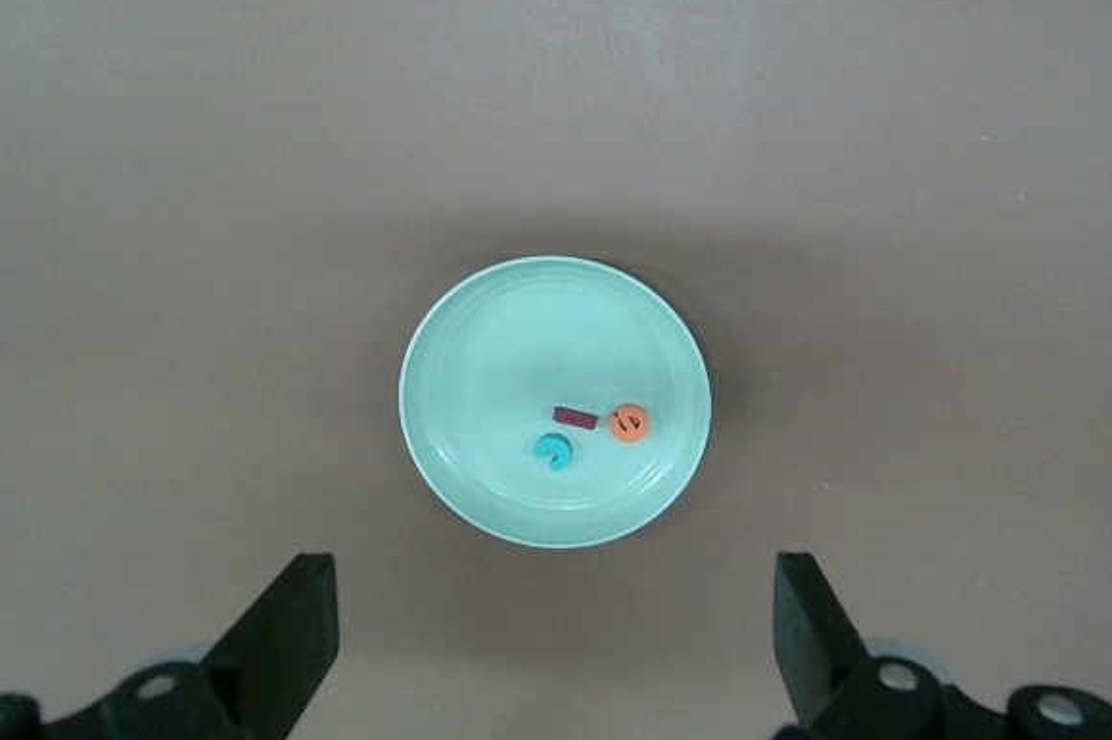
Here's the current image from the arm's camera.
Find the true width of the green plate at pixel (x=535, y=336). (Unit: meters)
Approximately 0.196m.

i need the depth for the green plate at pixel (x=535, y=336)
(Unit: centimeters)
Approximately 48.4cm.

